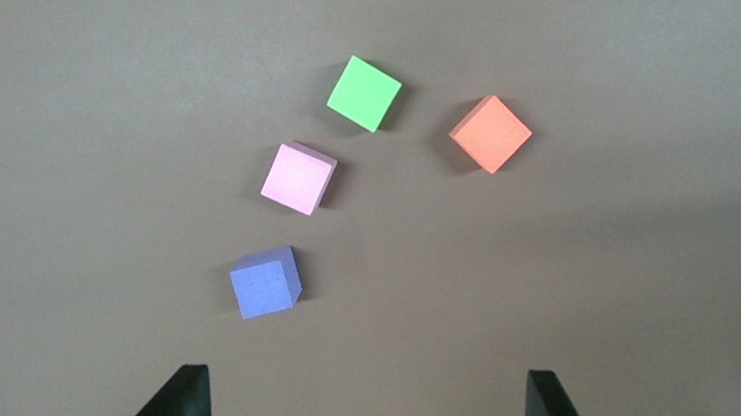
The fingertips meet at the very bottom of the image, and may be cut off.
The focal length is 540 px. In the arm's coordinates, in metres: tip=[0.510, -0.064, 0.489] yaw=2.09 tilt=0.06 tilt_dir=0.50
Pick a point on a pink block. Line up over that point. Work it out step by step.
Pink block: pixel (301, 171)
Going straight down, the gripper lands at: (394, 186)
Offset right in the picture ≈ -0.101 m
Offset up in the picture ≈ 0.028 m
Picture right, in the arm's axes = (cos(yaw), sin(yaw)) = (cos(2.09), sin(2.09)) = (-0.496, 0.868)
Picture up, in the arm's axes = (-sin(yaw), cos(yaw)) = (-0.868, -0.496)
Move = offset right × picture right + offset up × picture up = -0.101 × (-0.496, 0.868) + 0.028 × (-0.868, -0.496) = (0.026, -0.102) m
New position = tip + move = (0.510, -0.064) + (0.026, -0.102) = (0.536, -0.166) m
Length of the move = √(0.026² + (-0.102)²) = 0.105 m
Lined up to begin with (within 0.02 m)? 0.105 ≥ 0.02, so no
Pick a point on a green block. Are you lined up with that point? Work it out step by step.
Green block: pixel (362, 97)
Going straight down, the gripper lands at: (394, 186)
Offset right in the picture ≈ -0.031 m
Offset up in the picture ≈ 0.105 m
Picture right, in the arm's axes = (cos(yaw), sin(yaw)) = (cos(2.09), sin(2.09)) = (-0.496, 0.868)
Picture up, in the arm's axes = (-sin(yaw), cos(yaw)) = (-0.868, -0.496)
Move = offset right × picture right + offset up × picture up = -0.031 × (-0.496, 0.868) + 0.105 × (-0.868, -0.496) = (-0.076, -0.079) m
New position = tip + move = (0.510, -0.064) + (-0.076, -0.079) = (0.434, -0.143) m
Length of the move = √((-0.076)² + (-0.079)²) = 0.110 m
Lined up (within 0.02 m)? 0.110 ≥ 0.02, so no
